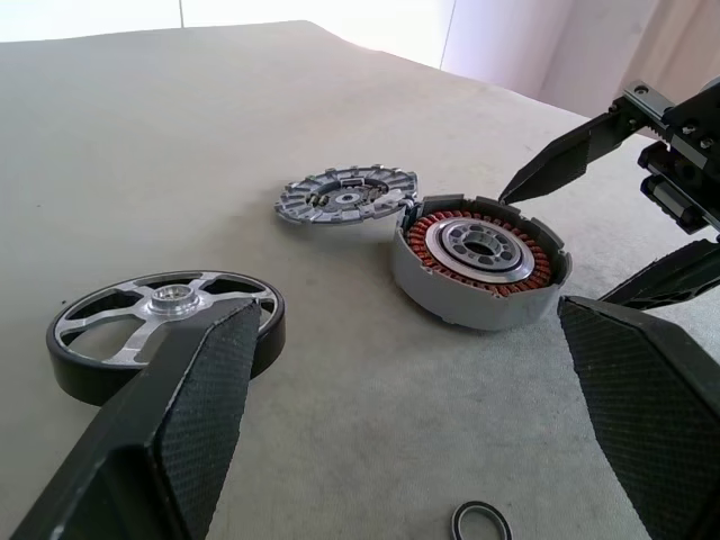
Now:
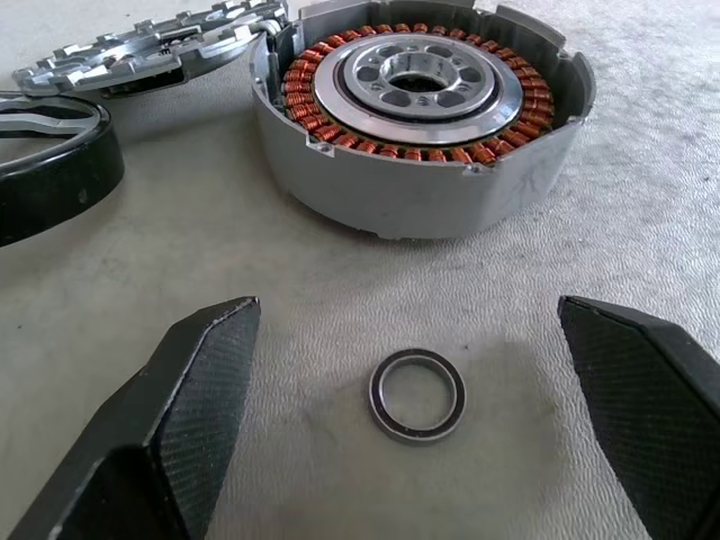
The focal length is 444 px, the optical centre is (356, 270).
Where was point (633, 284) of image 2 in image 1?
hidden
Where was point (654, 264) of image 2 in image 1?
hidden
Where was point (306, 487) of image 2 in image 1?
out of view
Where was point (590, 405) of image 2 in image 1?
on the gripper
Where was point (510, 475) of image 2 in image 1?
out of view
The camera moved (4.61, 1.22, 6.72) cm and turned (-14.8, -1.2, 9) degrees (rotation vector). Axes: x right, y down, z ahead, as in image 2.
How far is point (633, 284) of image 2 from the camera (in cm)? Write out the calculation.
Match in image 1: hidden, so can't triangulate
Depth ≈ 11.3 cm
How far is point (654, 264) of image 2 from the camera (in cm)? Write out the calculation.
Match in image 1: hidden, so can't triangulate
Depth ≈ 11.7 cm
